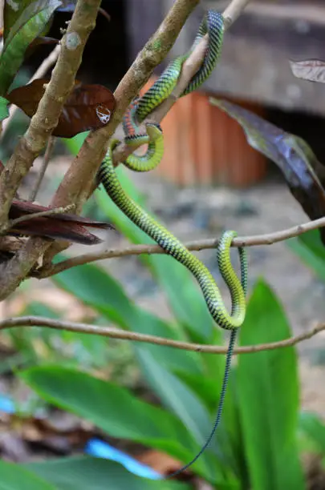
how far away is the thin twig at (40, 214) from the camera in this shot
The thin twig at (40, 214) sits about 28.1 in away.
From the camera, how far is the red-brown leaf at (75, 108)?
Around 28.8 in.
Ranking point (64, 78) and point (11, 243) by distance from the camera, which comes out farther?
Point (11, 243) is the more distant one.
